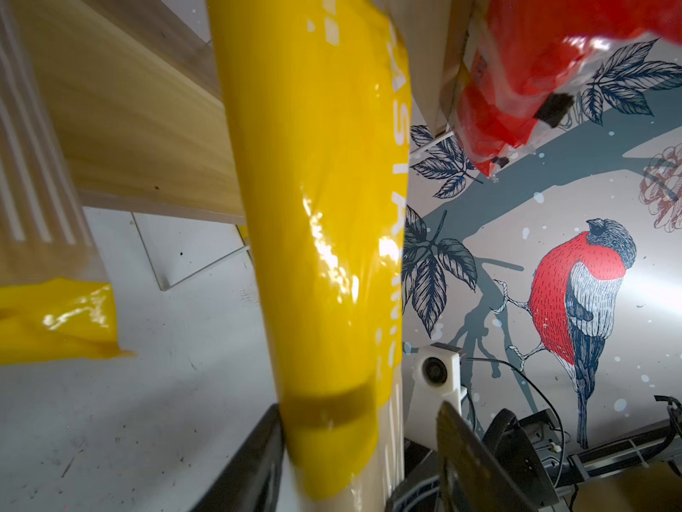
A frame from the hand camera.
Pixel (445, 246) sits 67 cm from the camera.
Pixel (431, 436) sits 23 cm from the camera.
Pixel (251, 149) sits 6 cm from the camera.
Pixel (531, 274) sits 61 cm from the camera.
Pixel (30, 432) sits 20 cm from the camera.
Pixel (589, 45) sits 8 cm from the camera.
